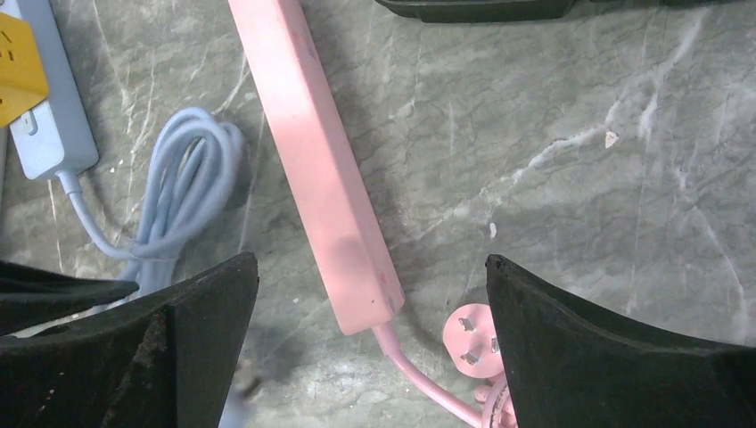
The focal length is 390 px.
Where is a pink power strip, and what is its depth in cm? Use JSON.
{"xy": [345, 236], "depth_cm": 19.1}
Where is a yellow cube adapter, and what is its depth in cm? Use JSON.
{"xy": [24, 89], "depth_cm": 25.8}
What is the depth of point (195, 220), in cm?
24.9
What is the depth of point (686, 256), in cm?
18.4
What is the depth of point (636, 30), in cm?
18.8
